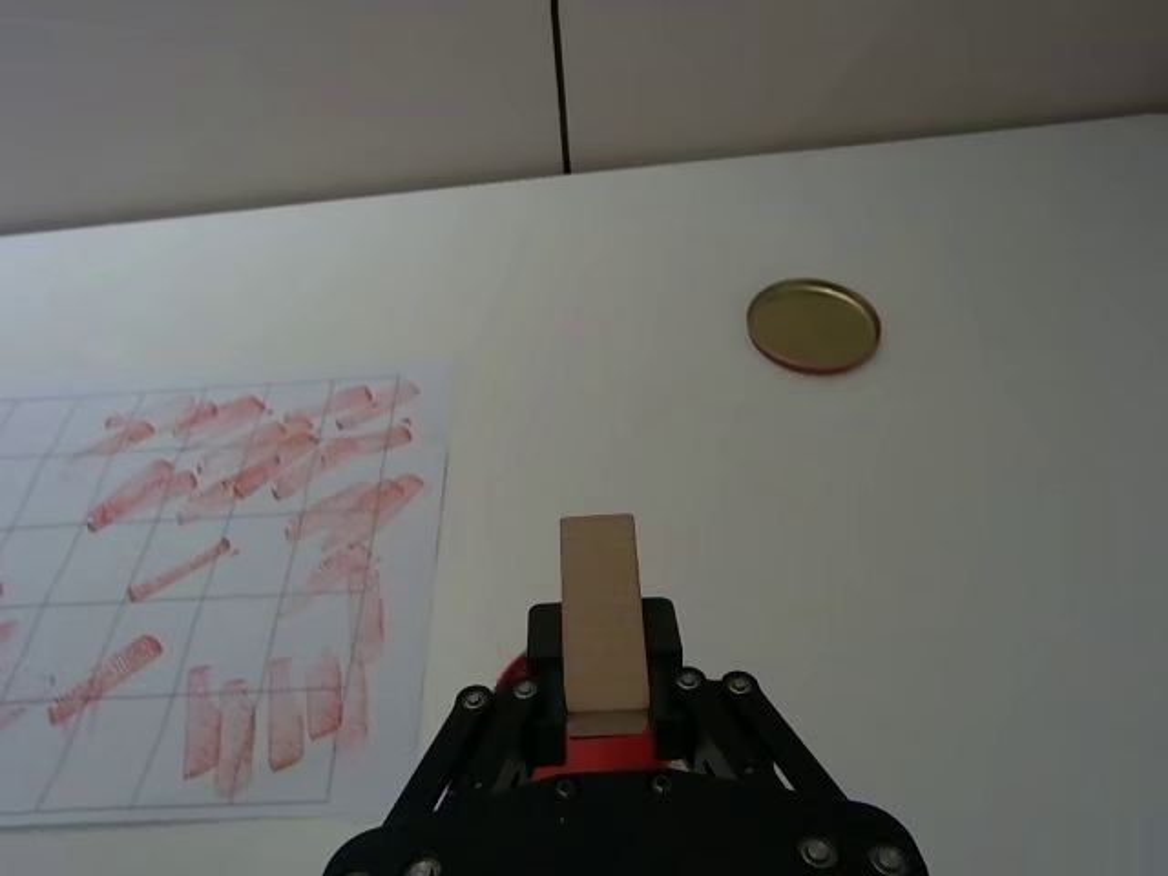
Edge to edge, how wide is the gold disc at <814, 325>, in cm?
6.7 centimetres
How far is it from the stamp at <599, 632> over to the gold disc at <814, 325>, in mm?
I get 263 millimetres.
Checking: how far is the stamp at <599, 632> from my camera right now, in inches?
6.1 inches, roughly.
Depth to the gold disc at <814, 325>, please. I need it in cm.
36.9 centimetres or so.
